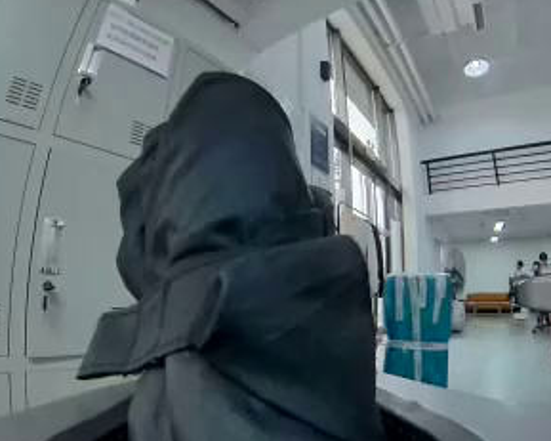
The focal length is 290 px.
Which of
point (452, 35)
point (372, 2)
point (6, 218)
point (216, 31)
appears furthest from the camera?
point (452, 35)

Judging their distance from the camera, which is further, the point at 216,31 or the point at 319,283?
the point at 216,31

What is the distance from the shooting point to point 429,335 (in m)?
1.476

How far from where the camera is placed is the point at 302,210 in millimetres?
94

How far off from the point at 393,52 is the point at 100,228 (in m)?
5.815

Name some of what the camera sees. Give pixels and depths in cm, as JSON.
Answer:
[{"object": "umbrella", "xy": [246, 359], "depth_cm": 6.6}]

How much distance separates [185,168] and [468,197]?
7.213m

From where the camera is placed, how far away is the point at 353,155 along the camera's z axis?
3.828 m

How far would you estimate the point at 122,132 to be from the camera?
0.610m

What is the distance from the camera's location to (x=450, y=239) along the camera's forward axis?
6.629 meters

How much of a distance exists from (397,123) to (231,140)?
6790 mm

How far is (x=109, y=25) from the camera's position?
0.588 metres

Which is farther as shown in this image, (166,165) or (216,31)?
(216,31)

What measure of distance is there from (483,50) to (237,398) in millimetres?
6786

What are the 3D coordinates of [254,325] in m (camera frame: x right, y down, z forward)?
(-0.005, 0.026, 0.068)

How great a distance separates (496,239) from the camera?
5.977 m

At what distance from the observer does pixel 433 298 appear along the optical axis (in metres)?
1.515

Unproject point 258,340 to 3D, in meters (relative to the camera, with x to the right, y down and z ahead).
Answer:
(-0.004, 0.030, 0.068)
